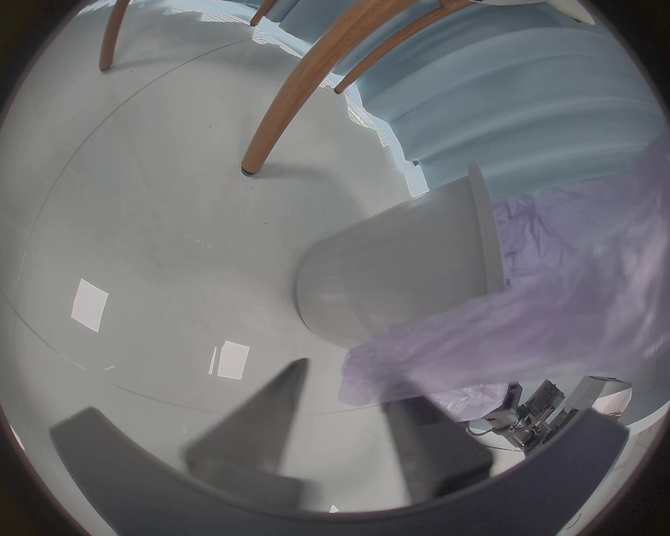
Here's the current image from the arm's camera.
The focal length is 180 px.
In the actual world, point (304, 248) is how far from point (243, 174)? In the real scene, point (304, 248) and point (243, 174) are separated by 14.3 cm, point to point.
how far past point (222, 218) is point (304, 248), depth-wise Behind point (222, 218), at a greater camera distance, sits point (304, 248), by 7.4 cm.
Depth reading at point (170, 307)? Point (170, 307) lies at roughly 15.5 cm from the camera.
